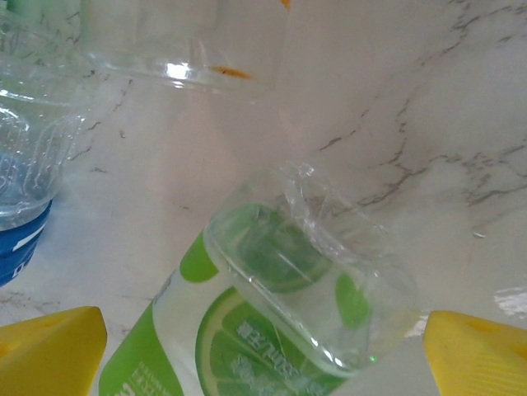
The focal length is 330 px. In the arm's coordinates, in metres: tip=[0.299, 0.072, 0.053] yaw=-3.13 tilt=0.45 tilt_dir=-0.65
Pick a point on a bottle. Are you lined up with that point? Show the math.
Bottle: at (291, 293)
Spot straight below the gripper: (265, 325)
Gap right in the picture ≈ 0.010 m
Gap up in the picture ≈ 0.016 m
Picture right, in the arm's axes = (cos(yaw), sin(yaw)) = (cos(-3.13), sin(-3.13)) = (-1.000, -0.012)
Picture up, in the arm's axes = (-sin(yaw), cos(yaw)) = (0.012, -1.000)
Move = gap right × picture right + gap up × picture up = 0.010 × (-1.000, -0.012) + 0.016 × (0.012, -1.000) = (-0.010, -0.016) m
Target = tip + move = (0.299, 0.072) + (-0.010, -0.016) = (0.289, 0.056) m
Length of the move = √((-0.010)² + (-0.016)²) = 0.019 m
Lined up (within 0.02 m)? 0.019 < 0.02, so yes
